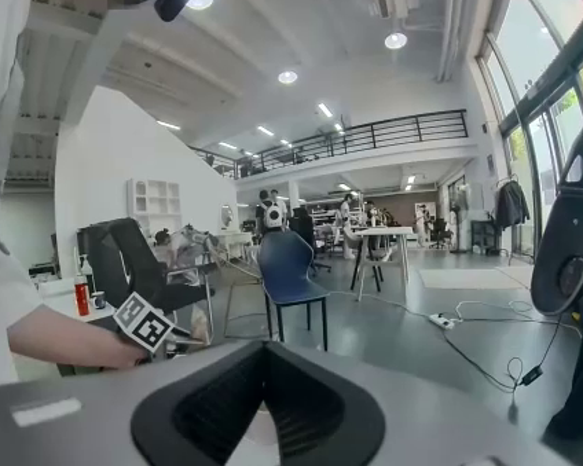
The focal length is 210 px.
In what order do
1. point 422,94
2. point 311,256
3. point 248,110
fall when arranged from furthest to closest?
point 248,110 → point 422,94 → point 311,256

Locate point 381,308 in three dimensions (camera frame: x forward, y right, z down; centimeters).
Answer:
(194.4, 91.2, 74.9)

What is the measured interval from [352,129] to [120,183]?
5922 millimetres

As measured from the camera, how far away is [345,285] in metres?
2.815

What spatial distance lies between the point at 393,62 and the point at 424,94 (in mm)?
1200

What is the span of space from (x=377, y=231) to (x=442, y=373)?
146.5cm

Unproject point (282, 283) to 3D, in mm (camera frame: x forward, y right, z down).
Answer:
(1548, -64, 388)

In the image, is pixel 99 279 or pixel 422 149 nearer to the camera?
pixel 99 279

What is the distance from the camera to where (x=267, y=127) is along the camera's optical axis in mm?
7697

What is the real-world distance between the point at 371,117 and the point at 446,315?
559.4cm

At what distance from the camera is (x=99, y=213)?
2.360 m

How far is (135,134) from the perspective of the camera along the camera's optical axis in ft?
9.593

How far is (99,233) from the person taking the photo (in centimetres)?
164.6

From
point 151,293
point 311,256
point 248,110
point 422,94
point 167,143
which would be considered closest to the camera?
point 151,293

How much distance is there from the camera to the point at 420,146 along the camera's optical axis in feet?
15.393

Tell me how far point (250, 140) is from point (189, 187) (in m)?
5.153

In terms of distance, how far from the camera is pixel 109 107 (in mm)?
2412

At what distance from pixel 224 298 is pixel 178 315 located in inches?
25.34

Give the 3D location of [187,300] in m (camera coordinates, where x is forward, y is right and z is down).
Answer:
(1.235, -0.687, 0.453)

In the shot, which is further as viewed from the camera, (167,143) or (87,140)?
(167,143)

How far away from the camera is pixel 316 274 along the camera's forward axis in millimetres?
3558

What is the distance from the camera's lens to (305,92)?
242.94 inches

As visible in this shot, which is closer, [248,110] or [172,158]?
[172,158]
